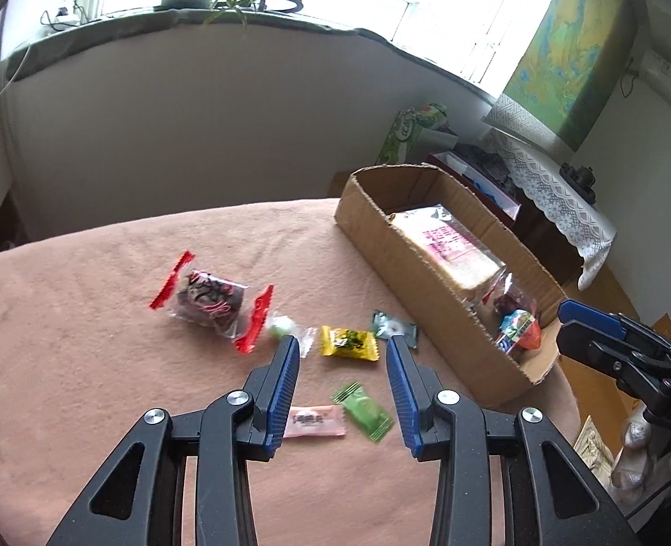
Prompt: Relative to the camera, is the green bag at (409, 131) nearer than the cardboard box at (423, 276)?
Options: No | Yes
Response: No

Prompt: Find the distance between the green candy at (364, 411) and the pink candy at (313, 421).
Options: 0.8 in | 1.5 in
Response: 1.5 in

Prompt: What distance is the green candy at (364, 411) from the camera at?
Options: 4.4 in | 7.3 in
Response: 7.3 in

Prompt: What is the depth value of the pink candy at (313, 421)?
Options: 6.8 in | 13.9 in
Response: 6.8 in

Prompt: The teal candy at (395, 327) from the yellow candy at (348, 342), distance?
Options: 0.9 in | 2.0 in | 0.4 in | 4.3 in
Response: 2.0 in

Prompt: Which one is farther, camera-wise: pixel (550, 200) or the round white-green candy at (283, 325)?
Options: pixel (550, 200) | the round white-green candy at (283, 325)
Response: pixel (550, 200)

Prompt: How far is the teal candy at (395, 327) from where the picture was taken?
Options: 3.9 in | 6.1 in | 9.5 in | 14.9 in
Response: 9.5 in

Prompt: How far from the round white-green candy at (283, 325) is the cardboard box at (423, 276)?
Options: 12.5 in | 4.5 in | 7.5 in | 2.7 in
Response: 4.5 in

